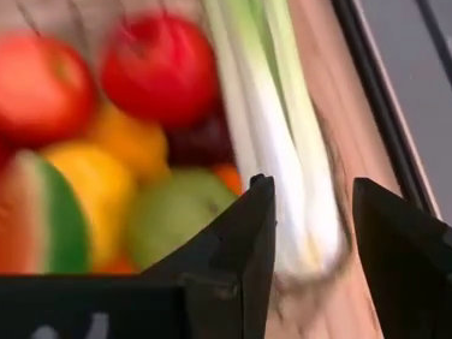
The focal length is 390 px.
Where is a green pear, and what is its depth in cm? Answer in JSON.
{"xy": [177, 207], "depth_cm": 21.9}
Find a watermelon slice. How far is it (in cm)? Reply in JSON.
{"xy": [22, 235], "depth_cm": 17.4}
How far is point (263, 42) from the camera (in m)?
0.247
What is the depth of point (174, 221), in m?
0.215
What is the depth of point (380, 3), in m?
1.606
